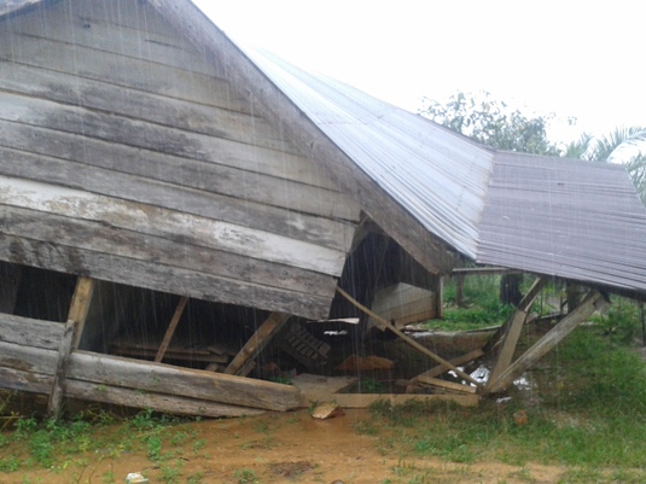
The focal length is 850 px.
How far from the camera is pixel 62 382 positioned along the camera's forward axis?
695 cm

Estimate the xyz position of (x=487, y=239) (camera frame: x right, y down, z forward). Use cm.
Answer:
(133, -2, 690)

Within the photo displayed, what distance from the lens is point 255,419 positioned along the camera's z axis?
697 cm

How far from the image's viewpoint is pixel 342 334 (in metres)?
11.5

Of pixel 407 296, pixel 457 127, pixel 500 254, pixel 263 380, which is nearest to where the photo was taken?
pixel 500 254

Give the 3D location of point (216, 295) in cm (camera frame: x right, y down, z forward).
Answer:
(-86, 43, 688)

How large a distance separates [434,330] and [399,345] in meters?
2.28

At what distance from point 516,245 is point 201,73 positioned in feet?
9.66

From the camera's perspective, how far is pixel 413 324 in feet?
44.1

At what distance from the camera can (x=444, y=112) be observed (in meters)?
20.8

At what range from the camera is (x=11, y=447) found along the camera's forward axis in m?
6.39

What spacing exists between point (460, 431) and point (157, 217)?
295 centimetres

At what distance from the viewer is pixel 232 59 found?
21.6 feet

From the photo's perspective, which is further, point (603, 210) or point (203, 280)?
point (603, 210)

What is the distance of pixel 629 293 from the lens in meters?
6.55

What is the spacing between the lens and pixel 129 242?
22.6 ft

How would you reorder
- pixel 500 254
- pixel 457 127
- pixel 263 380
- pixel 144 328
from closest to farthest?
1. pixel 500 254
2. pixel 263 380
3. pixel 144 328
4. pixel 457 127

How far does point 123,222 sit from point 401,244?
7.52ft

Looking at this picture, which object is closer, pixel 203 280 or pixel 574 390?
pixel 203 280

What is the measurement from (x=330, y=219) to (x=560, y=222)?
312 centimetres

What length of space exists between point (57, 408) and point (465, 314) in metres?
9.66

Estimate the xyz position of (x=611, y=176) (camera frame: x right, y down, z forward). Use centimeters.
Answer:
(457, -103, 1348)

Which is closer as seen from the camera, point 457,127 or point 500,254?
point 500,254
